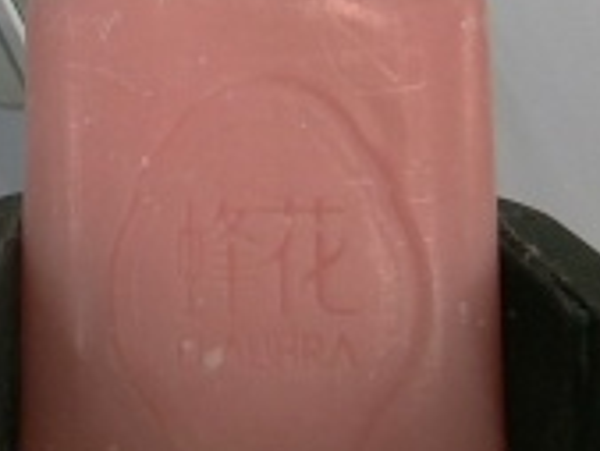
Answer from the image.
Check whether the camera can see a pink soap bar.

yes

